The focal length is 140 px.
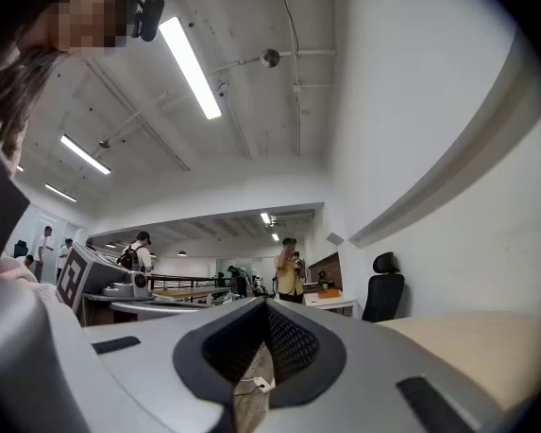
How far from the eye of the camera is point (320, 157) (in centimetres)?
268.2

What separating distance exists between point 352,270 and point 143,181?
5337mm

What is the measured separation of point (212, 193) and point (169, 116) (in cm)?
163.1

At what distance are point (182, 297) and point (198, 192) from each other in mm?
2040

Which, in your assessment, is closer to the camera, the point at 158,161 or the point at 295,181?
the point at 295,181

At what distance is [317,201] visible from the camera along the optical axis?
2.298 metres

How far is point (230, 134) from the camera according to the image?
2472 millimetres

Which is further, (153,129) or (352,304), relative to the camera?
(153,129)

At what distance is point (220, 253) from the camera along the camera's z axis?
588.8 cm

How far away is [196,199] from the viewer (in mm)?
2661

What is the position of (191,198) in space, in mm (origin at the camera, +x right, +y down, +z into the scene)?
(-1632, -393, 2707)

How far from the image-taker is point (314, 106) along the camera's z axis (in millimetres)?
1814

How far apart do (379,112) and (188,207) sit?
10.221 feet

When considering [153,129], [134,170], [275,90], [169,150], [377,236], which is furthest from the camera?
[134,170]

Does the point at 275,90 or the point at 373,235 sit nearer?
the point at 373,235

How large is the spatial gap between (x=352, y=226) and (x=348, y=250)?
38.4 cm

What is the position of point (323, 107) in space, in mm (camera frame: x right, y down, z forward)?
(803, -1641, 1815)

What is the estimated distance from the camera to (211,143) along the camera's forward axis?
260.8cm

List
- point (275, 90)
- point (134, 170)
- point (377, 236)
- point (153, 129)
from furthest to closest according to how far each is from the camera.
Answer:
point (134, 170) → point (153, 129) → point (275, 90) → point (377, 236)

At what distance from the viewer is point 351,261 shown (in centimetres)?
176.7

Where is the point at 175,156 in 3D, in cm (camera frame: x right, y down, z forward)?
(-209.1, -135.5, 268.6)

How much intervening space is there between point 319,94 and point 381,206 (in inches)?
68.82

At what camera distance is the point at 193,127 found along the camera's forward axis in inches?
86.32
